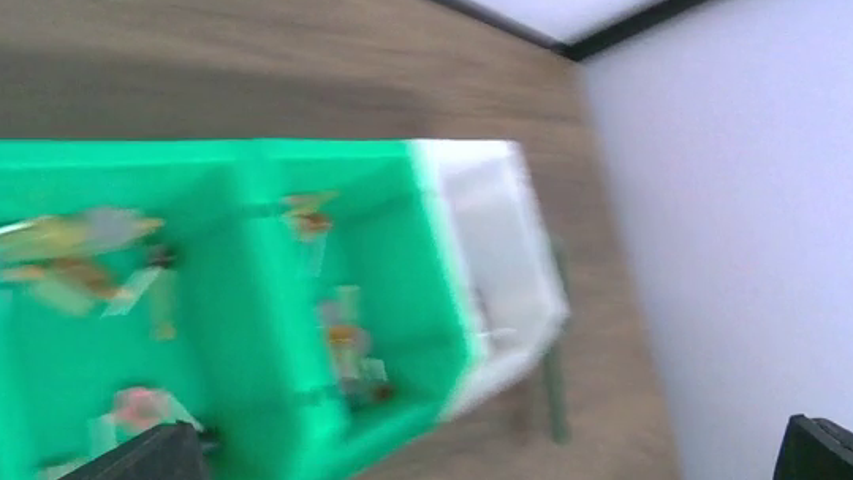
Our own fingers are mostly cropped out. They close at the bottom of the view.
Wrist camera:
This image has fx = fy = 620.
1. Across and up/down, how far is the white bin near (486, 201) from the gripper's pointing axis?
2 mm to the left, 115 mm down
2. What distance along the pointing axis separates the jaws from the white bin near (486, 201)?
Approx. 388 mm
